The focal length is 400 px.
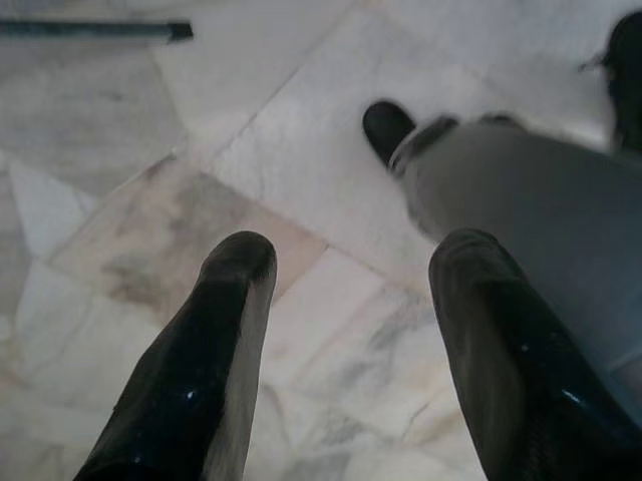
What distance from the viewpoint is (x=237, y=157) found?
58.6cm

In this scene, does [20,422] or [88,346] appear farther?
[20,422]

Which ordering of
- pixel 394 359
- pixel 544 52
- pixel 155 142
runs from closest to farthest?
pixel 544 52
pixel 155 142
pixel 394 359

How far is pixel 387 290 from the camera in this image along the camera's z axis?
2.100 feet

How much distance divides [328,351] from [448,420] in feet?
0.85

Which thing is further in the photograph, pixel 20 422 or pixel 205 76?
pixel 20 422

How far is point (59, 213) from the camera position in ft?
2.07

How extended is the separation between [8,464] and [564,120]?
128.5 cm

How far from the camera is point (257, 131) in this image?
574mm

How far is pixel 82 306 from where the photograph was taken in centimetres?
68.9

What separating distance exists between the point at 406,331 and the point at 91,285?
0.53 m

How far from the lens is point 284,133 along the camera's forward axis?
574mm

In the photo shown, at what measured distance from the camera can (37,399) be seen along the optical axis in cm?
81.7

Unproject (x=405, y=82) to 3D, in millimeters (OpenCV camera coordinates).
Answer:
(111, -217, 549)

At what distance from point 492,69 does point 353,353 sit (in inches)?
18.80

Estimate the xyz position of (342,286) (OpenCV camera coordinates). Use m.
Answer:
(0.029, 0.071, 0.642)

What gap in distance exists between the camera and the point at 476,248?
90 mm

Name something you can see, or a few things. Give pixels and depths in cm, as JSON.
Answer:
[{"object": "marble floor", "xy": [121, 200], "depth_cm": 61.5}]
